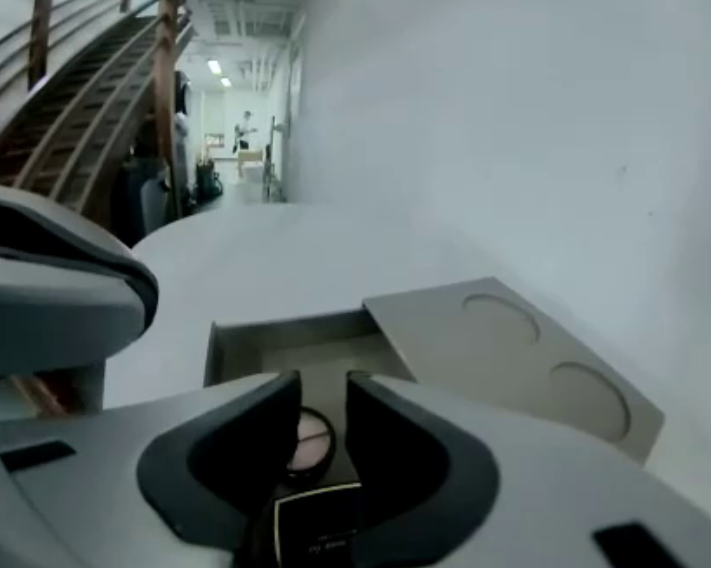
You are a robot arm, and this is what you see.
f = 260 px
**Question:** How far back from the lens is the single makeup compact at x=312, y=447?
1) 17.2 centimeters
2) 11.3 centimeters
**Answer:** 1)

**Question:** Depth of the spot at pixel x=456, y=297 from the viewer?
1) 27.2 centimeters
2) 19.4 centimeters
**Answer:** 1)

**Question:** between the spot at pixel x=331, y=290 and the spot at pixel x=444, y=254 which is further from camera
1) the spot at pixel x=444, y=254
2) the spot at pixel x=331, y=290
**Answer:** 1)

